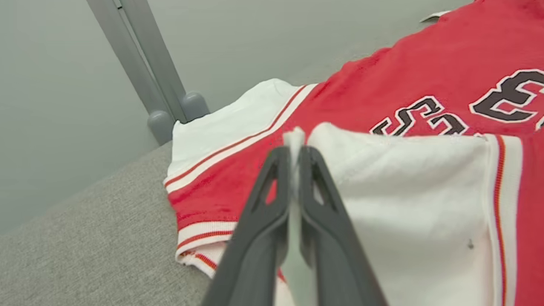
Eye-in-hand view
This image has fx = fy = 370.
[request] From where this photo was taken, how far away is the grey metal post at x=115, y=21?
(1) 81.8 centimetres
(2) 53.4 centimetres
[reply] 2
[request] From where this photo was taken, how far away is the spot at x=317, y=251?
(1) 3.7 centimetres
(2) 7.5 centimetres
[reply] 2
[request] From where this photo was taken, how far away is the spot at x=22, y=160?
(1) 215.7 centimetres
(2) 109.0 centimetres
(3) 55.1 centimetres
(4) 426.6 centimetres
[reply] 3
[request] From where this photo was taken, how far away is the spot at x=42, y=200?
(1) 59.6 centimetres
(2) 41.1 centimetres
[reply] 1
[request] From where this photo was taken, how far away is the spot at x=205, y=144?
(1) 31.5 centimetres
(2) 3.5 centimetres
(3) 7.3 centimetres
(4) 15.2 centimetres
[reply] 1
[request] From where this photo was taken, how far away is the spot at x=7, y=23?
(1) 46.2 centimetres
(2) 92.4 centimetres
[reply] 1
